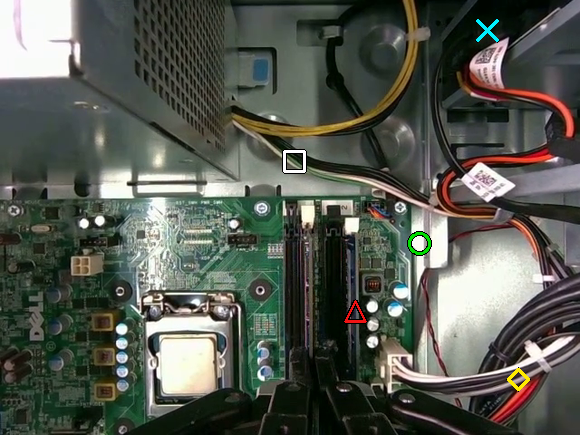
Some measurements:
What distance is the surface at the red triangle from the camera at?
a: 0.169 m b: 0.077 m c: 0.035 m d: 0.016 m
a
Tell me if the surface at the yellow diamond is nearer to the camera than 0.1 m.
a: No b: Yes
a
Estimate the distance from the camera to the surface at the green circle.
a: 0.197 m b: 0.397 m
a
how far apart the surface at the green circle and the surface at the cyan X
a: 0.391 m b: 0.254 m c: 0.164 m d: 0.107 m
d
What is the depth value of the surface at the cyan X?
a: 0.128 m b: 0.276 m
a
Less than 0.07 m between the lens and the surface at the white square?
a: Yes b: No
b
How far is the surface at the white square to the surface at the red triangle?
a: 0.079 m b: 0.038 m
a
